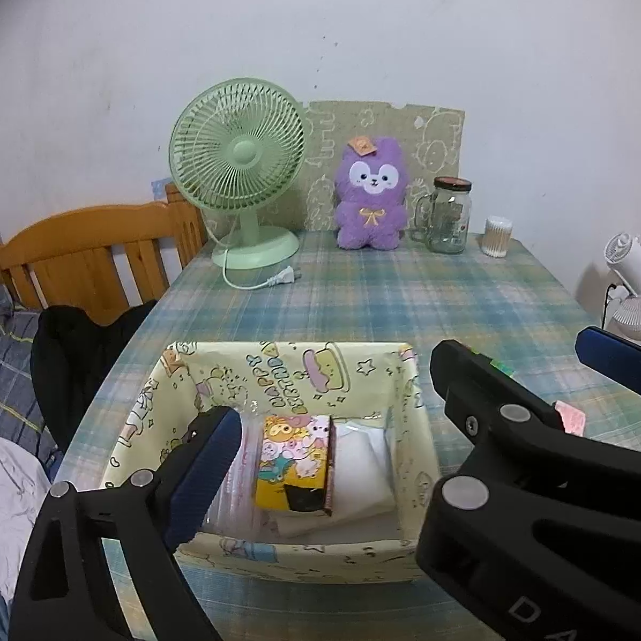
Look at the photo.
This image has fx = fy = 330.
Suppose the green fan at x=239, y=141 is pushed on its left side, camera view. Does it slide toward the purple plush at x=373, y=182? Yes
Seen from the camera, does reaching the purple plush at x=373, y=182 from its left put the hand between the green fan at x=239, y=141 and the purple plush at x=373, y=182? Yes
